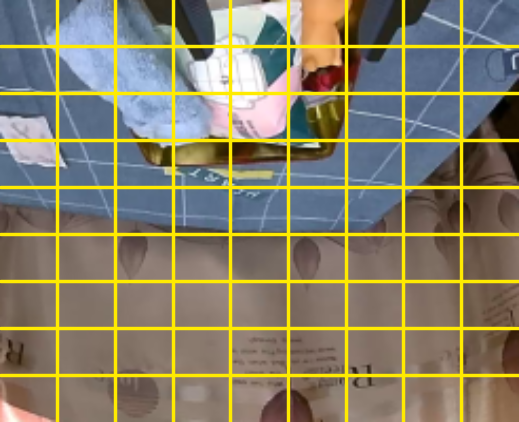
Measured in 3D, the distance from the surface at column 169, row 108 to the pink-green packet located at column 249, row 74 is 0.05 m.
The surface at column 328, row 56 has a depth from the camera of 0.18 m.
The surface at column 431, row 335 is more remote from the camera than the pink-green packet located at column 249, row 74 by 0.31 m.
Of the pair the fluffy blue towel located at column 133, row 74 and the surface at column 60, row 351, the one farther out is the surface at column 60, row 351.
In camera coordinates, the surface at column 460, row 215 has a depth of 0.63 m.
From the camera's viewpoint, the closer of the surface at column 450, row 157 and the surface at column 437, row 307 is the surface at column 437, row 307.
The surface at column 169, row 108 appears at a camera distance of 0.17 m.
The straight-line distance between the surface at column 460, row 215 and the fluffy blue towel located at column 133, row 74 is 0.70 m.
